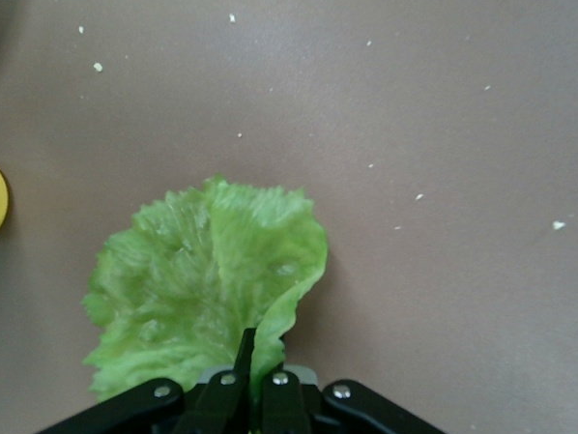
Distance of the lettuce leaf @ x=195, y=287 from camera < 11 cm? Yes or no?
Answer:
No
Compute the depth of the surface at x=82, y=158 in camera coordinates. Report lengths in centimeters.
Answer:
18.4 cm
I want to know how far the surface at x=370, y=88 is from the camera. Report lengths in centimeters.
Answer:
15.9 cm
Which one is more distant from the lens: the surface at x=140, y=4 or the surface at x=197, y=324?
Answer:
The surface at x=140, y=4
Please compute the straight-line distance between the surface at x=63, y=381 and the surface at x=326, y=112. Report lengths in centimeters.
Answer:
17.9 cm
